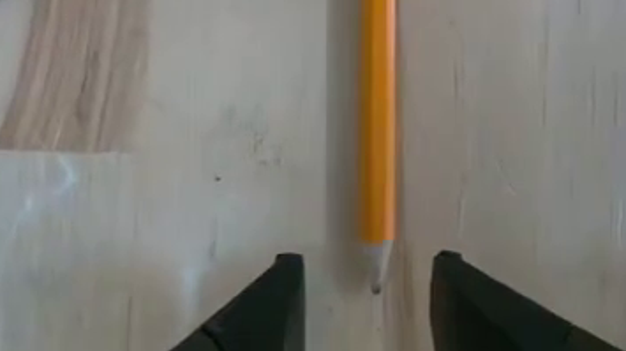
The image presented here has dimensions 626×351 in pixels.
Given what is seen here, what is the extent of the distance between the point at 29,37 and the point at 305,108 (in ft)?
0.213

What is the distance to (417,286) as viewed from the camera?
0.129 meters

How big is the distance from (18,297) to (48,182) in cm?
2.6

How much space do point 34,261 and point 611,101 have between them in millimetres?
137

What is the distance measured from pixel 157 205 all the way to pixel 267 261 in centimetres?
2.8

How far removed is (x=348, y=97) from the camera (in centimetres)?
13.3

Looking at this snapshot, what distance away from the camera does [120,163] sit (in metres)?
0.130

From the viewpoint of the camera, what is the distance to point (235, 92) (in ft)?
0.433

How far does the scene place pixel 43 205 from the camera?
129 mm

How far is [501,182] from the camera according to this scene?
0.432 feet

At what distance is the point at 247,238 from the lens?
12.9 cm

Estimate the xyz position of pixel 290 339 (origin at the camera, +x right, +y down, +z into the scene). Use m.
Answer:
(-0.003, 0.024, 0.084)

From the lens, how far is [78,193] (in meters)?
0.129

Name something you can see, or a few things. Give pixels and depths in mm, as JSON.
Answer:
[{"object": "orange pencil", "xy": [376, 50], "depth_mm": 130}]

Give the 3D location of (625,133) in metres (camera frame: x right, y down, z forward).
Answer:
(0.073, -0.010, 0.133)
